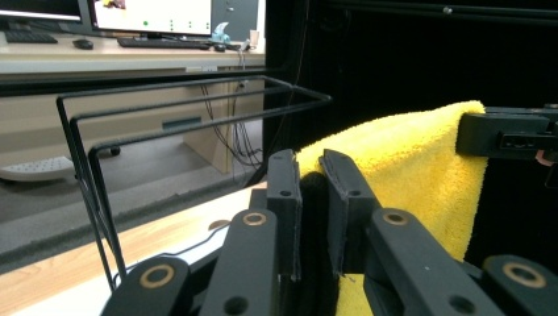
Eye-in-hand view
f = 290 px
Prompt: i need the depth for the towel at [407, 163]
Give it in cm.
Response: About 15.3 centimetres.

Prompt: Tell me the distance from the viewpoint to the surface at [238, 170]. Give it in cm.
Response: About 188.4 centimetres.

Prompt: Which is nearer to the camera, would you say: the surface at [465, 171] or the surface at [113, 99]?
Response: The surface at [465, 171].

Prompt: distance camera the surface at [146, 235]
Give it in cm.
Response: About 47.5 centimetres.

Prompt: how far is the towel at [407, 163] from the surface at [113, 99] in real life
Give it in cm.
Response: About 139.0 centimetres.

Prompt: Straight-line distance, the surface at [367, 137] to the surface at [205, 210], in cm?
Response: About 46.0 centimetres.

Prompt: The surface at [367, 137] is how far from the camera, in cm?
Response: About 14.5 centimetres.

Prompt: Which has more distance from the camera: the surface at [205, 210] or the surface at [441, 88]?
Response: The surface at [441, 88].

